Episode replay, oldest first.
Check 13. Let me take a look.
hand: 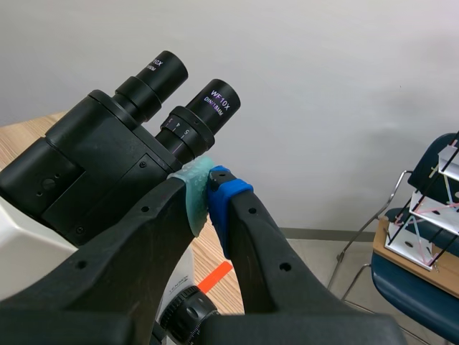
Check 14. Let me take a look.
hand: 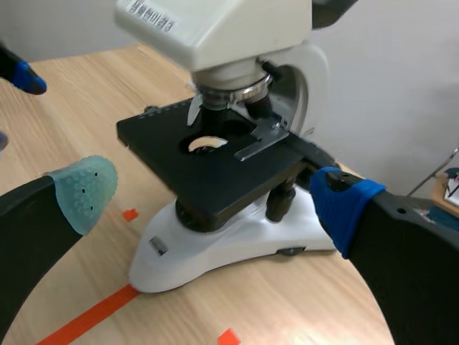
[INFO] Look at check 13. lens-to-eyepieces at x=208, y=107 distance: 7.3 inches
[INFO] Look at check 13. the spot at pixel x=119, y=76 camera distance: 39.6 inches
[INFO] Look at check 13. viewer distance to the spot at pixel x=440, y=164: 35.7 inches
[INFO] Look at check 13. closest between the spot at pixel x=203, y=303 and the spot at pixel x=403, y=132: the spot at pixel x=203, y=303
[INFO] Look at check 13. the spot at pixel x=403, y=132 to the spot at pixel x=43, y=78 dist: 56.0 inches
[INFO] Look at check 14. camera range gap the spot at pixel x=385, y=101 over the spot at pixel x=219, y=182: 38.8 inches
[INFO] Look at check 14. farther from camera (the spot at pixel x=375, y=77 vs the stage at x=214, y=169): the spot at pixel x=375, y=77
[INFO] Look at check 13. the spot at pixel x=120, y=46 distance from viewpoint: 37.0 inches
